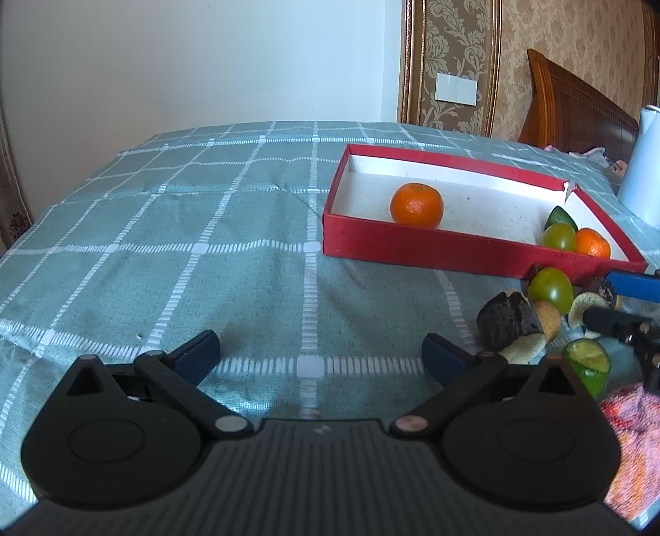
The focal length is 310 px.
### Compute the norm of the vector from the surface at (x=326, y=398) to the surface at (x=375, y=101). (Unit: cm) Digits only.
92.5

### nearer the camera? the surface at (x=501, y=454) or the surface at (x=319, y=224)
surface at (x=501, y=454)

### what depth is the surface at (x=351, y=133) at
(Unit: cm) Digits only.
52.8

